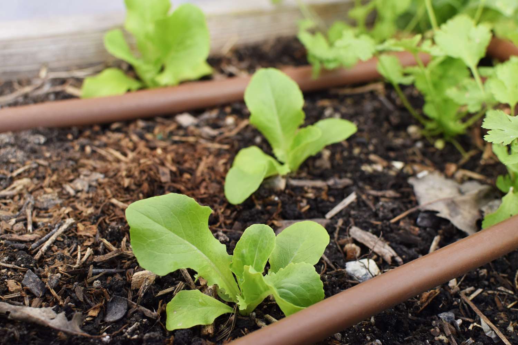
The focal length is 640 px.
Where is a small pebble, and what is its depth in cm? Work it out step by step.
Location: (362, 269)
Edges: (345, 269), (379, 269)
Size in the image = 379 - 345 = 34 px
Actual size ≈ 1.7 cm
Depth = focal length * actual size / size in the image = 640 * 1.7 / 34 = 32.0 cm
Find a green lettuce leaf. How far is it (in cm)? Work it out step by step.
Location: (180, 240)
Edges: (131, 204), (239, 291)
Size in the image = sqrt((239 - 131)^2 + (291 - 204)^2) = 139 px
Actual size ≈ 6.5 cm
Depth = focal length * actual size / size in the image = 640 * 6.5 / 139 = 29.9 cm
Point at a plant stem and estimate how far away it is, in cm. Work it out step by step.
Location: (409, 104)
Edges: (392, 82), (424, 125)
Size in the image = sqrt((424 - 392)^2 + (125 - 82)^2) = 54 px
Actual size ≈ 3.4 cm
Depth = focal length * actual size / size in the image = 640 * 3.4 / 54 = 40.3 cm
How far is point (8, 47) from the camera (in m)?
0.426
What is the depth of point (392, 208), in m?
0.364
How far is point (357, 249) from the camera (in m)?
0.340
